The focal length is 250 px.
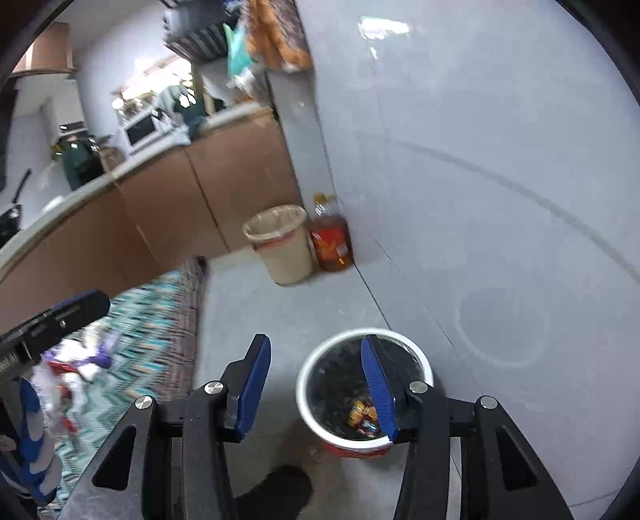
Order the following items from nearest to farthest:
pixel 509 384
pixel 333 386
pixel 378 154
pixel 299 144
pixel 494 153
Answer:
pixel 494 153 → pixel 509 384 → pixel 378 154 → pixel 333 386 → pixel 299 144

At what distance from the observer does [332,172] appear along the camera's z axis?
936 millimetres

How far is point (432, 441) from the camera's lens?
52mm

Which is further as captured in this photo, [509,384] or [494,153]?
[509,384]

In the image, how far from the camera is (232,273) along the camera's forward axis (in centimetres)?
126.7

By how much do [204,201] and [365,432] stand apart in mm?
1171

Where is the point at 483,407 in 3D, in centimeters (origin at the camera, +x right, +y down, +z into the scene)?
(5.8, 4.5, 6.2)

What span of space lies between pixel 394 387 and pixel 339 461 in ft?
1.91

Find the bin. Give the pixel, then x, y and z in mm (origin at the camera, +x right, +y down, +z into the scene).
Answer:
(360, 444), at (70, 261, 320)

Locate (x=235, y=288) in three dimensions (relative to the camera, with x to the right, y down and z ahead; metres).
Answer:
(-0.395, 0.046, 1.165)

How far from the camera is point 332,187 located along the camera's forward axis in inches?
39.91

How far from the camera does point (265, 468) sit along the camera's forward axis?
0.49 meters

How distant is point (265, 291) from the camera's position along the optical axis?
110.2 cm

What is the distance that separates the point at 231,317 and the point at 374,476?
2.706ft

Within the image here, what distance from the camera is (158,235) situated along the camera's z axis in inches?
44.70

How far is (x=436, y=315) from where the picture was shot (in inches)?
16.89

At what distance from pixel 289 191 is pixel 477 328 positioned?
1.07m

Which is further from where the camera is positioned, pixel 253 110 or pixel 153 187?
pixel 153 187
